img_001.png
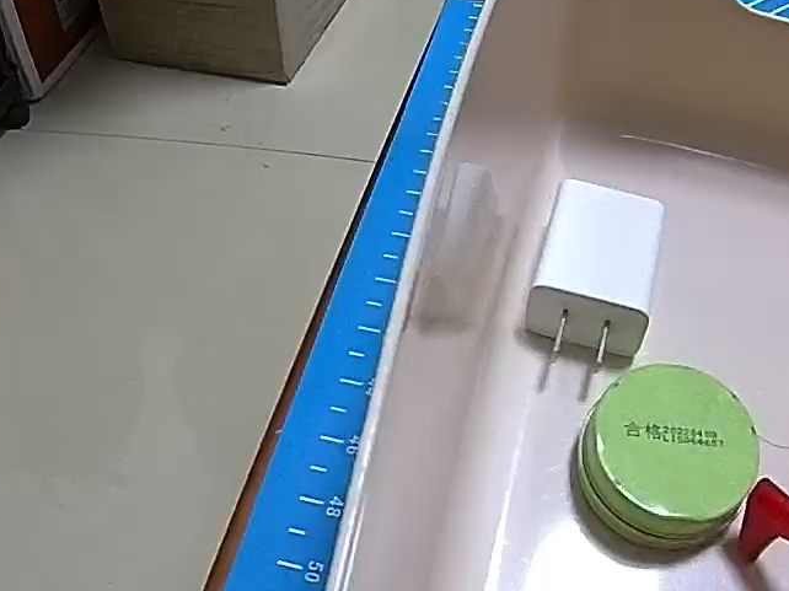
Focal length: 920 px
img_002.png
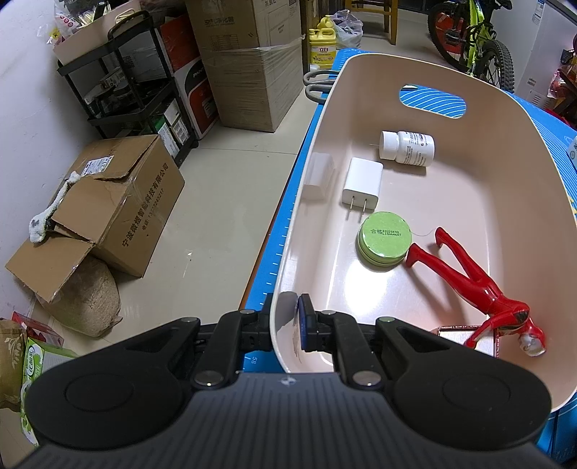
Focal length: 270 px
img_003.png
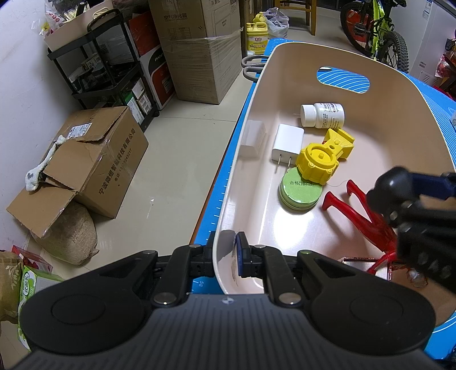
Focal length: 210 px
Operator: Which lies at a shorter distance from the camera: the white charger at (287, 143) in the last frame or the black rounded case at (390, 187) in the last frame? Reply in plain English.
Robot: the black rounded case
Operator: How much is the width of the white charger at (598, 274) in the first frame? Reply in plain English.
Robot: 3.4 cm or so.
